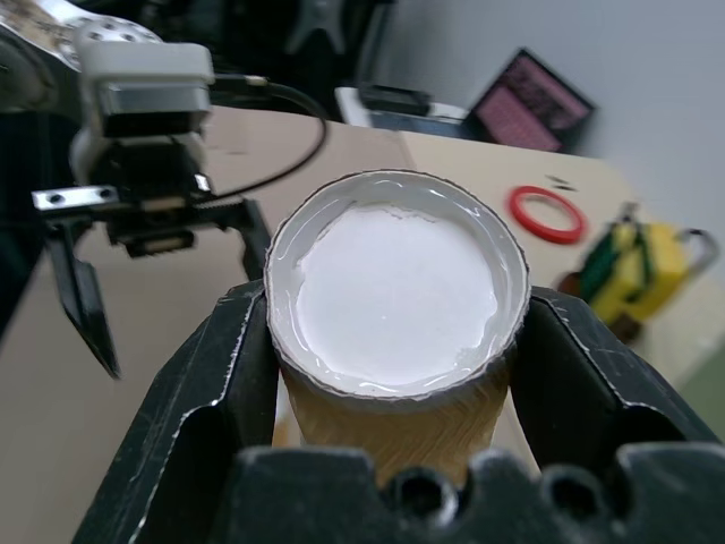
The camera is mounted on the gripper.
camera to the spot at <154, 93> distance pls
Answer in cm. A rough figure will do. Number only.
18
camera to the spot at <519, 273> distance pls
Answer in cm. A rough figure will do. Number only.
8
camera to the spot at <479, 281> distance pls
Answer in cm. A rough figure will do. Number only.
9
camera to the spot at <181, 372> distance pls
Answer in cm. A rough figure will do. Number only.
6
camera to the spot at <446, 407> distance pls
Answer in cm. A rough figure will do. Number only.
8
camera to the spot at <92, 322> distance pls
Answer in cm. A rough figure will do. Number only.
18
